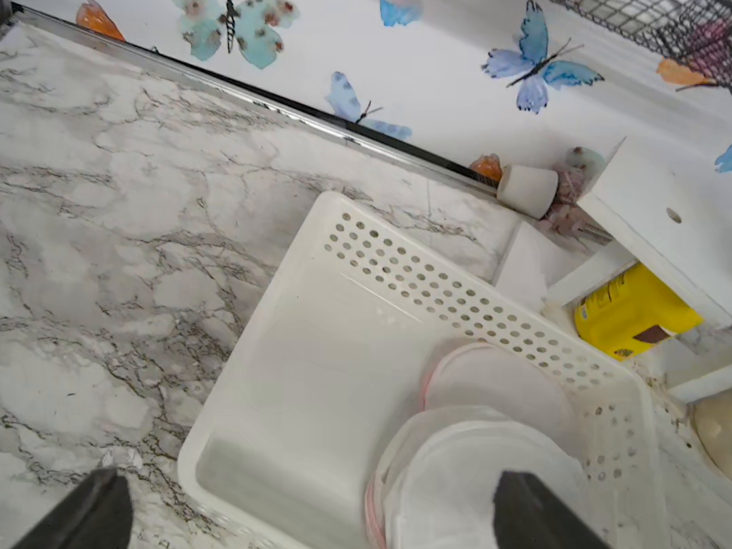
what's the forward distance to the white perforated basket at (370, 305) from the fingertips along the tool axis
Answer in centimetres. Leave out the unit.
30.8
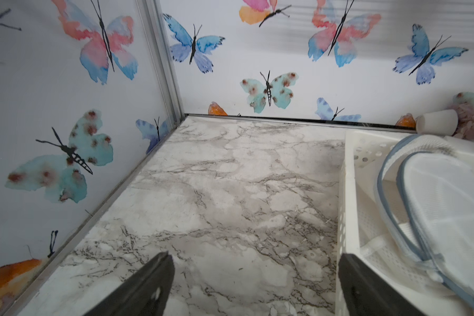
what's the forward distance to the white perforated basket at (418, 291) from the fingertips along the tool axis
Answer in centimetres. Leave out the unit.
4.5
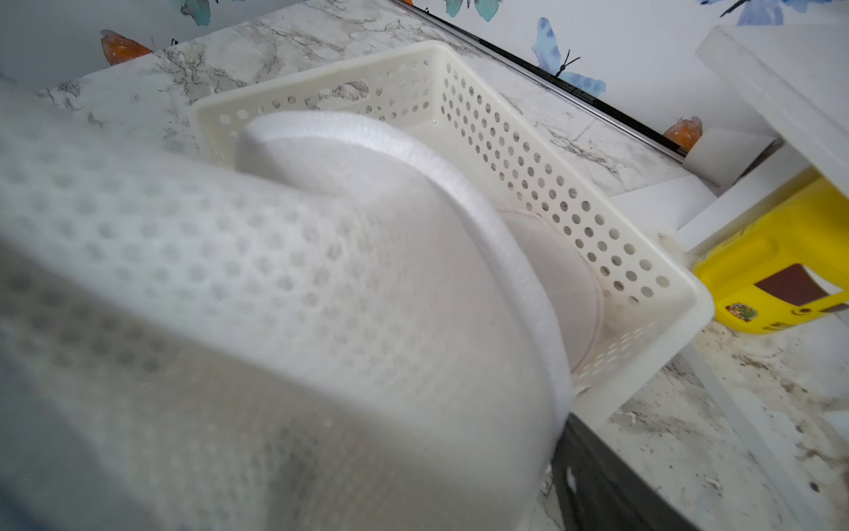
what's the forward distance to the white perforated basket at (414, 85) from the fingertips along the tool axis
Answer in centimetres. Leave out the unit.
32.0
